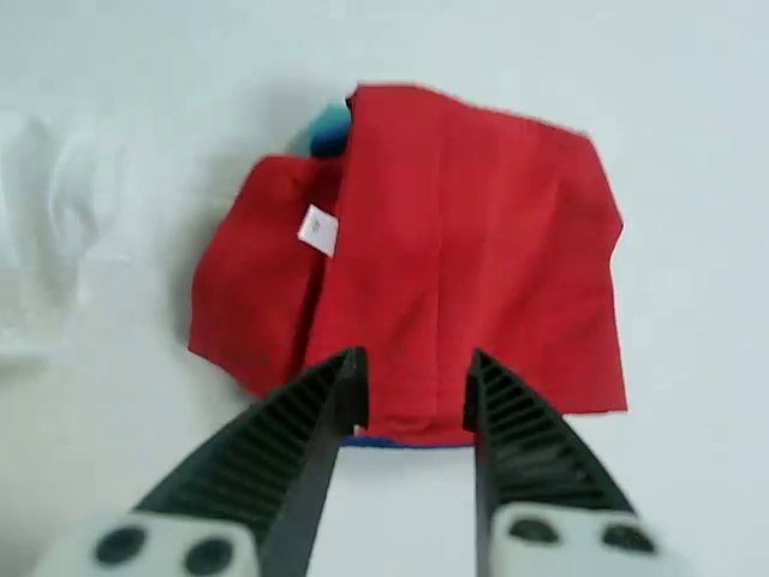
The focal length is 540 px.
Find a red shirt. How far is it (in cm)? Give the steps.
Position in the image: (469, 241)
Endpoints: (198, 265), (609, 265)
Size in pixels = 609 - 198 = 411 px
True size: about 18.4 cm
Distance = focal length * true size / size in pixels = 540 * 18.4 / 411 = 24.2 cm
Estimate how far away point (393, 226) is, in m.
0.220
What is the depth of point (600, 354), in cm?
24.5
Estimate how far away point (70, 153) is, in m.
0.256
